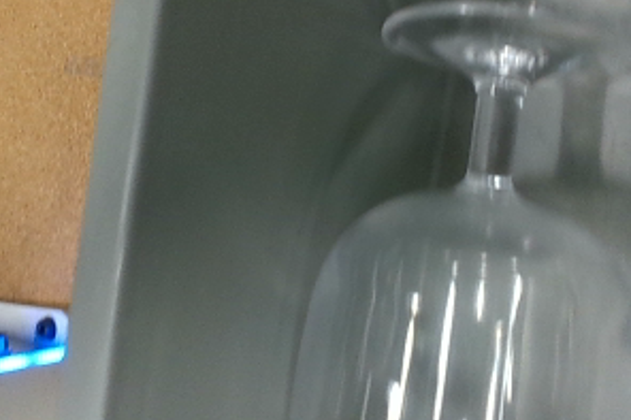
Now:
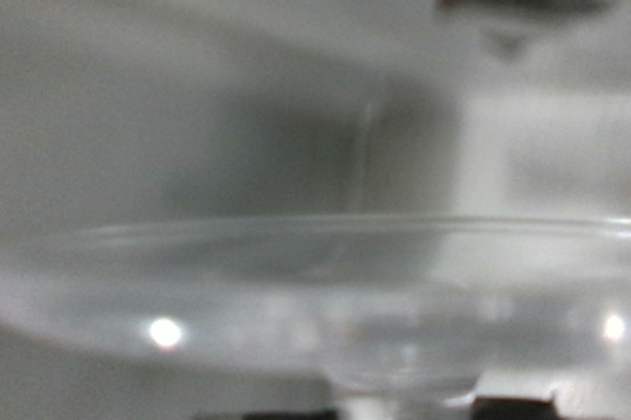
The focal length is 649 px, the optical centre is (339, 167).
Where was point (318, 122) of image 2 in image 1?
out of view
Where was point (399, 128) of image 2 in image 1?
out of view
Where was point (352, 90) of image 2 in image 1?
out of view
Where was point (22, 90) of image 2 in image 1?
out of view
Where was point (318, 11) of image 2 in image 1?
out of view
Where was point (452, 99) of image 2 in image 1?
out of view
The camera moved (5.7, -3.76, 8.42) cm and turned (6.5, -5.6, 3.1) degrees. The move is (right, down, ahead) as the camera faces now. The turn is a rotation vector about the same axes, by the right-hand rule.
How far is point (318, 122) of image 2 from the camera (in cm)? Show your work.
Match in image 1: out of view, so can't triangulate
Depth by eye ≈ 12.5 cm
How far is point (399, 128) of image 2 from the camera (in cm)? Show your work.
Match in image 1: out of view, so can't triangulate
Depth by eye ≈ 12.9 cm
